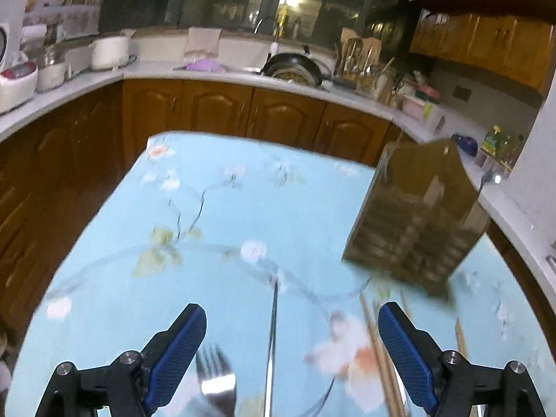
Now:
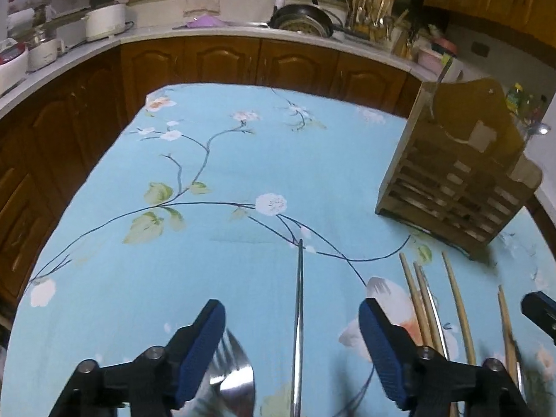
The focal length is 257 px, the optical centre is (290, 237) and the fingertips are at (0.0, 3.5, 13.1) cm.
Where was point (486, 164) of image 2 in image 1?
[435, 215]
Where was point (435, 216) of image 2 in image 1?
[393, 262]
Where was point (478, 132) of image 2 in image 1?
[432, 188]
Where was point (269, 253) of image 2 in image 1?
[250, 290]
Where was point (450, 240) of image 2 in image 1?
[409, 280]
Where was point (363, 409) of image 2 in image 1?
[324, 414]
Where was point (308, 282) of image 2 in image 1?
[280, 315]
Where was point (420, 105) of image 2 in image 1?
[379, 168]
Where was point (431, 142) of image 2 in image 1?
[389, 200]
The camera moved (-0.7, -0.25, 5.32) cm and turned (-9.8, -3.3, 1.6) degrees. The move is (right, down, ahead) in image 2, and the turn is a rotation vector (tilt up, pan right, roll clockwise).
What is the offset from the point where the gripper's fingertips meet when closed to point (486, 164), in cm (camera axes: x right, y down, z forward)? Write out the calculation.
In image 1: (435, 215)
Lens distortion: too large to triangulate
Estimated depth ≈ 17.4 cm
Right of the camera ≈ 17.7 cm
Down from the camera ≈ -6.6 cm
Offset = (right, down, depth) − fingertips = (17.7, -6.6, 17.4) − (0.0, 3.5, 13.1) = (17.7, -10.1, 4.3) cm
Would closing now pinch that exact spot? no
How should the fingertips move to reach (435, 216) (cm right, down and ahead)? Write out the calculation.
In image 1: (393, 262)
Lens distortion: too large to triangulate
Estimated depth ≈ 23.7 cm
Right of the camera ≈ 15.2 cm
Down from the camera ≈ -2.1 cm
Offset = (right, down, depth) − fingertips = (15.2, -2.1, 23.7) − (0.0, 3.5, 13.1) = (15.2, -5.6, 10.6) cm
Would closing now pinch that exact spot? no
